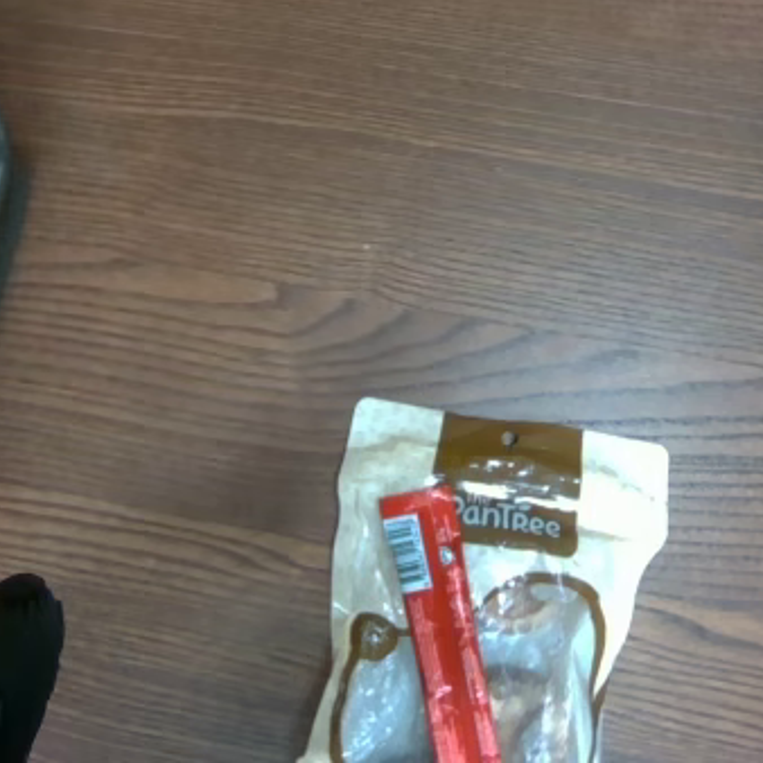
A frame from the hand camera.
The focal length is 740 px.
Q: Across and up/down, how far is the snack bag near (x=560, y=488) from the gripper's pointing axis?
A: Right 58 millimetres / down 132 millimetres
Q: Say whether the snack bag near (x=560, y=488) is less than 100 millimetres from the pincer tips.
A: No
